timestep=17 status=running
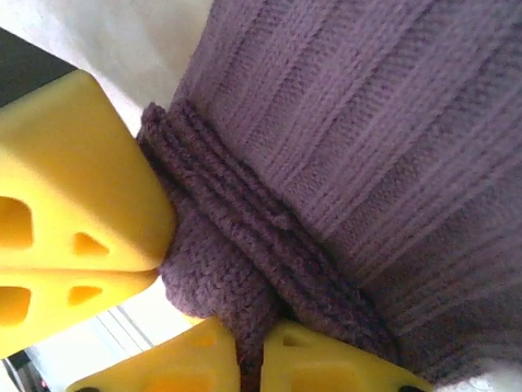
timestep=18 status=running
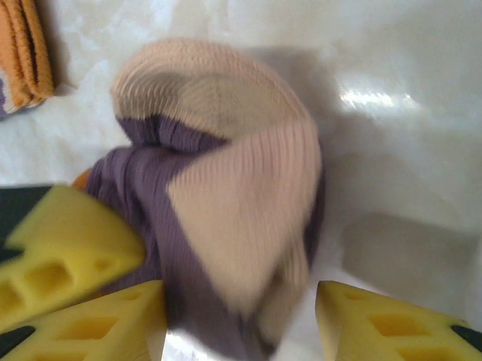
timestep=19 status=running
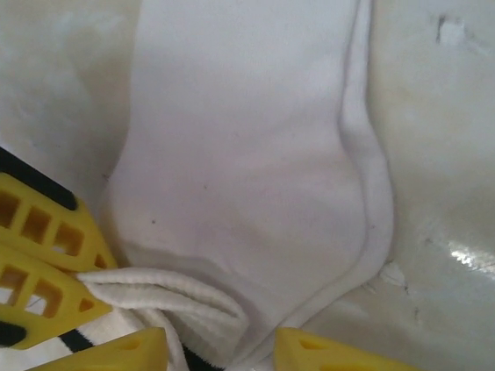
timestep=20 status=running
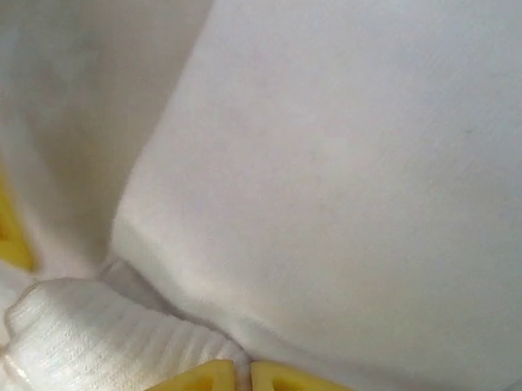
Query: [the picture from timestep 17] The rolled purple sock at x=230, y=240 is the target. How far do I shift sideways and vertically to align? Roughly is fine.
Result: 0 cm left / 2 cm up
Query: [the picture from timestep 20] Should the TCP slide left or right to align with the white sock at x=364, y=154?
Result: Right
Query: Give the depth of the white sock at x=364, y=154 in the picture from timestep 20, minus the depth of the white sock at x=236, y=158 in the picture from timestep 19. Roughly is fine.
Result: -4 cm
